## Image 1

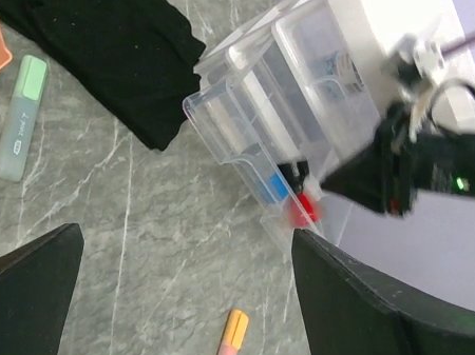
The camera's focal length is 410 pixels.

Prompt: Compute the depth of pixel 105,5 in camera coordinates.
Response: The depth is 42.0cm.

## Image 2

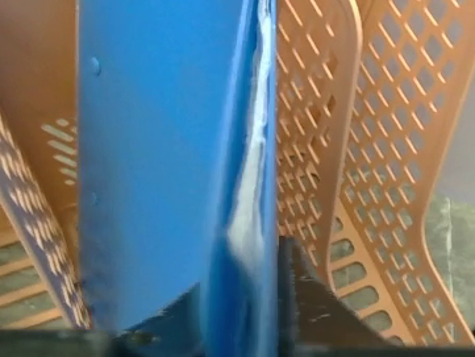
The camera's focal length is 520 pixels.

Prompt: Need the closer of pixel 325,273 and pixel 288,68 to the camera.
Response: It's pixel 288,68.

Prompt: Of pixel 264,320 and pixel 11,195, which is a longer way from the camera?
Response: The more distant is pixel 11,195.

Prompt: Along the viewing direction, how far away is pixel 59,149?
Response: Roughly 36.2cm from the viewpoint.

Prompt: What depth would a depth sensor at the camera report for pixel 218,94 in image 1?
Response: The camera is 38.5cm from pixel 218,94 in image 1.

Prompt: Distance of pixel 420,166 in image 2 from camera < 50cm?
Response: yes

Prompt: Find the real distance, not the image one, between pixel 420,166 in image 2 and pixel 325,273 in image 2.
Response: Roughly 10.0cm in a straight line.

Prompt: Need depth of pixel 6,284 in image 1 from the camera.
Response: 9.0cm or so.

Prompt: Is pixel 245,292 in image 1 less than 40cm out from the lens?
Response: no

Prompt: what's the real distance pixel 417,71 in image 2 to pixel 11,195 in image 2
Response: Around 24.1cm, point to point.

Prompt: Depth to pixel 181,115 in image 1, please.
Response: That's 47.6cm.

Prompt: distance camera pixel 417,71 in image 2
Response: Depth: 31.9cm.

